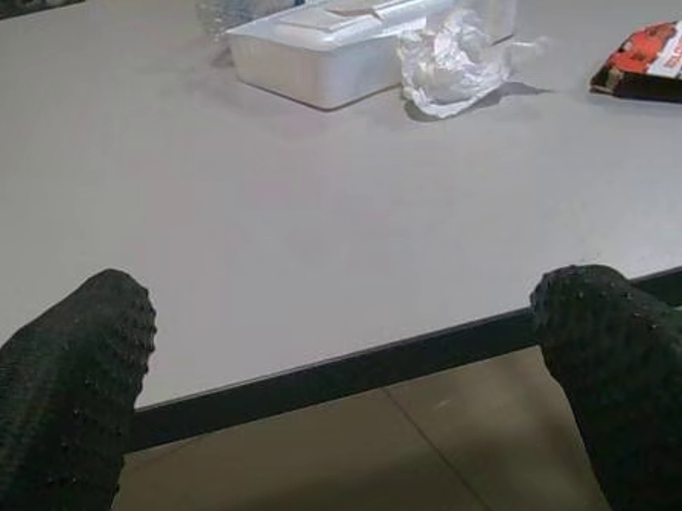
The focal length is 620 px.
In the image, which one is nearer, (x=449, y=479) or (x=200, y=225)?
(x=200, y=225)

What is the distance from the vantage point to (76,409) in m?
0.069

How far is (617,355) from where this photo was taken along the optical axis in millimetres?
83

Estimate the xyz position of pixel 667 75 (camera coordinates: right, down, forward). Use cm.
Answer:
(15.6, -8.6, 30.4)

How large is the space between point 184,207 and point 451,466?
30.97 inches

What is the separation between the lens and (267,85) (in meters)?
0.372

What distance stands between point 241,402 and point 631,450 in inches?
5.13

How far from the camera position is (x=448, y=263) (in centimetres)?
22.3

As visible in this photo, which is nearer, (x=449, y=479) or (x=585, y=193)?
(x=585, y=193)

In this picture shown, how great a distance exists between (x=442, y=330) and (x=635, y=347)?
11.7 cm

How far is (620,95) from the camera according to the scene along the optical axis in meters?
0.311

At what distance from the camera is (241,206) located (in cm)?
27.1

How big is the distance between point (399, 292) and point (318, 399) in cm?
4.5

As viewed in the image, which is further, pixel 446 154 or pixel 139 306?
pixel 446 154

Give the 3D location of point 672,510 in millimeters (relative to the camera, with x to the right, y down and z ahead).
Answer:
(37, 28, 71)

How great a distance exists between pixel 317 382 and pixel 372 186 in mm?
107

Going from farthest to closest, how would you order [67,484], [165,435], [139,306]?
[165,435] > [139,306] > [67,484]

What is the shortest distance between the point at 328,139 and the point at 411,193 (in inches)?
2.78

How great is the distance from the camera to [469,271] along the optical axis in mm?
218

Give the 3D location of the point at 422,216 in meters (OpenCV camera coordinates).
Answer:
(0.032, -0.015, 0.249)

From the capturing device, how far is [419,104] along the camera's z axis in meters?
0.314

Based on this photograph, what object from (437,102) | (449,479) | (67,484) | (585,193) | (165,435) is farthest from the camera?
(449,479)

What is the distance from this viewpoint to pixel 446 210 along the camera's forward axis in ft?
0.819
